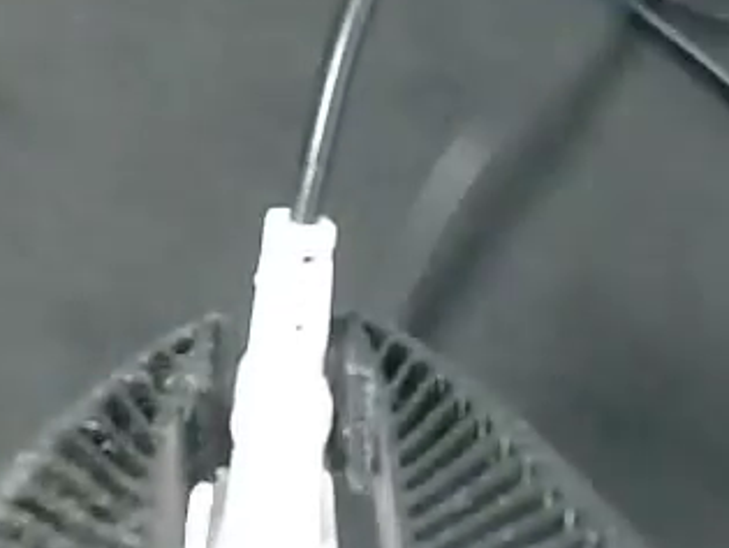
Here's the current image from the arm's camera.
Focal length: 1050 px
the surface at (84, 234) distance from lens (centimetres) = 21.0
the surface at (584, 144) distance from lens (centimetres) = 21.7
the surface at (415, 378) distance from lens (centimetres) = 12.3
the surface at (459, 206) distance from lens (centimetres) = 21.4
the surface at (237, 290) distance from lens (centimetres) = 20.9
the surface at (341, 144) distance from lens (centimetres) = 21.5
